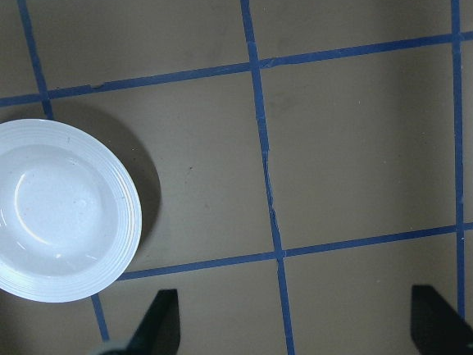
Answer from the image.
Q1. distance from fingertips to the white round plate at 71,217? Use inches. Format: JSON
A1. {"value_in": 15}

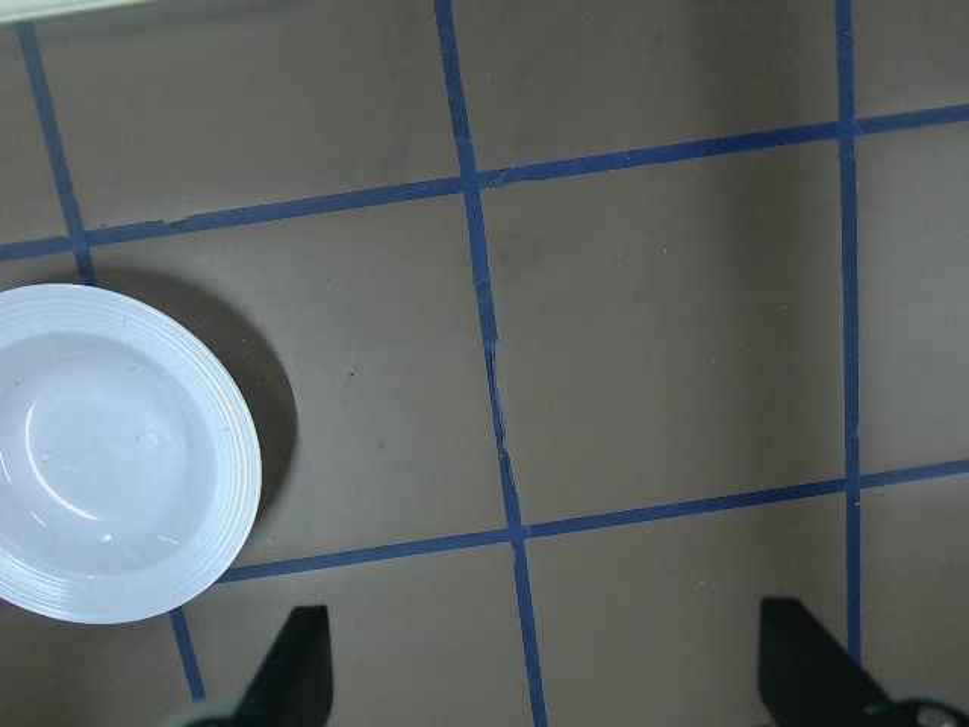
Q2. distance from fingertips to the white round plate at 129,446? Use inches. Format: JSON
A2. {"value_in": 15}

